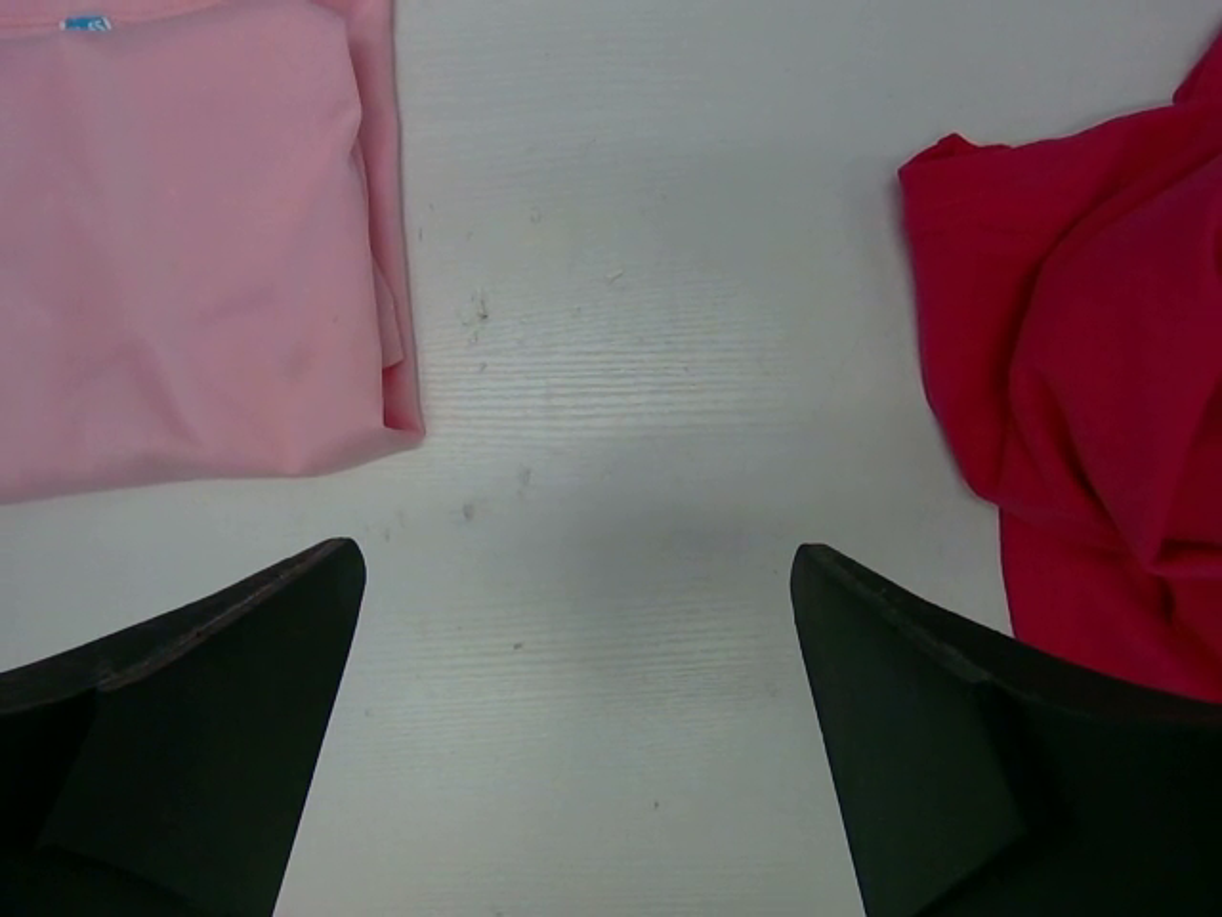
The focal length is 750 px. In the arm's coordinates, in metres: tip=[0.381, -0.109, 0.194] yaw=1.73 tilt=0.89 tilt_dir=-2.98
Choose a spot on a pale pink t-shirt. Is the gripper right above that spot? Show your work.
Pale pink t-shirt: at (205, 323)
Where the gripper would land: (595, 511)
Gap right in the picture ≈ -0.161 m
Gap up in the picture ≈ 0.077 m
Picture right, in the arm's axes = (cos(yaw), sin(yaw)) = (cos(1.73), sin(1.73)) = (-0.159, 0.987)
Picture up, in the arm's axes = (-sin(yaw), cos(yaw)) = (-0.987, -0.159)
Move = gap right · picture right + gap up · picture up = -0.161 · (-0.159, 0.987) + 0.077 · (-0.987, -0.159) = (-0.050, -0.171) m
Goal = tip + move = (0.381, -0.109) + (-0.050, -0.171) = (0.331, -0.280) m
Distance to move = √((-0.050)² + (-0.171)²) = 0.178 m
Lined up (within 0.02 m)? 0.178 ≥ 0.02, so no
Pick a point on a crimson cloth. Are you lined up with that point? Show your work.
Crimson cloth: at (1066, 253)
Where the gripper would land: (595, 511)
Gap right in the picture ≈ 0.172 m
Gap up in the picture ≈ 0.096 m
Picture right, in the arm's axes = (cos(yaw), sin(yaw)) = (cos(1.73), sin(1.73)) = (-0.159, 0.987)
Picture up, in the arm's axes = (-sin(yaw), cos(yaw)) = (-0.987, -0.159)
Move = gap right · picture right + gap up · picture up = 0.172 · (-0.159, 0.987) + 0.096 · (-0.987, -0.159) = (-0.122, 0.154) m
Goal = tip + move = (0.381, -0.109) + (-0.122, 0.154) = (0.259, 0.045) m
Distance to move = √((-0.122)² + 0.154²) = 0.196 m
Lined up (within 0.02 m)? 0.196 ≥ 0.02, so no
